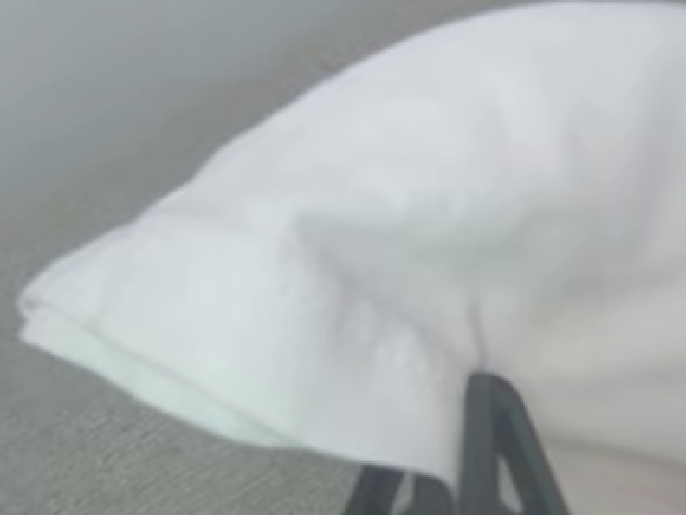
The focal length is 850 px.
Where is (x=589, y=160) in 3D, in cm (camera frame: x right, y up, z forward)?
(2.9, 1.2, 10.0)

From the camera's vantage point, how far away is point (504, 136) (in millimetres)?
102

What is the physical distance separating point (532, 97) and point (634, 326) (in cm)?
3.1

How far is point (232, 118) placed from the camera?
11.95 inches

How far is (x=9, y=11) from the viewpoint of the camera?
1.364ft

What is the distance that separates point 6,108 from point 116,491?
0.898 ft

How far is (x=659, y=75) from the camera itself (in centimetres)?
10.2

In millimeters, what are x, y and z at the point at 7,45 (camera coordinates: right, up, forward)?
(-150, 95, 425)

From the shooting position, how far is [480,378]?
0.328 feet

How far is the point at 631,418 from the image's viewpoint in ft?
0.340

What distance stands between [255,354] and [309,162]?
0.026 meters

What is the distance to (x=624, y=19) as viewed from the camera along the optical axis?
10.6cm

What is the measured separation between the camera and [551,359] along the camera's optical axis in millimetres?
105

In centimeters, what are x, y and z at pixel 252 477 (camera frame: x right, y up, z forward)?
(-2.3, -5.5, 21.5)

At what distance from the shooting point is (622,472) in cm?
10.8
